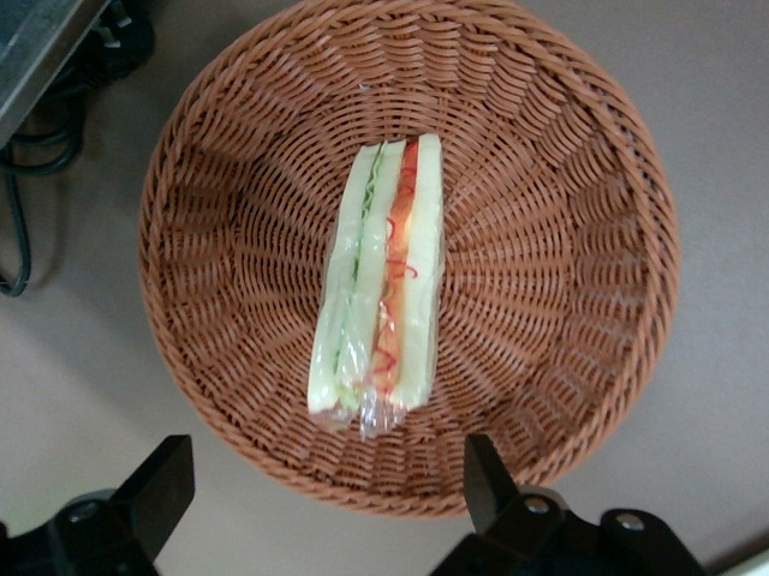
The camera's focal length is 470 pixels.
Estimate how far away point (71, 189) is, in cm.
32.7
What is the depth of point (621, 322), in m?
0.24
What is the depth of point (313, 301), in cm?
30.1
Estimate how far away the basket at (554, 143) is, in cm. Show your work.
Physical size ≈ 29.0 cm
Opposite edges: (139, 258), (679, 258)
Size in pixels = 679 − 139 = 540 px
Distance from the camera = focal length × physical size ÷ size in pixels = 470 × 29.0 ÷ 540 = 25.2 cm
